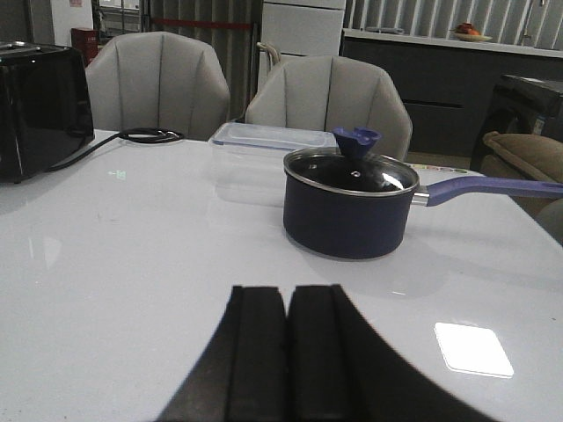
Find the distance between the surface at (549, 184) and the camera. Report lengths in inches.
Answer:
About 20.8 in
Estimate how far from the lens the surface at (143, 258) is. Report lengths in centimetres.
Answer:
About 49.0 cm
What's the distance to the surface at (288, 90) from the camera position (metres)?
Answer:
About 1.320 m
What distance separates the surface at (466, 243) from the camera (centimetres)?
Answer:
About 60.4 cm
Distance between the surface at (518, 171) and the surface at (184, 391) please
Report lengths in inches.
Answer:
About 65.5 in
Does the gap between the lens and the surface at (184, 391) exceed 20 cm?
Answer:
No
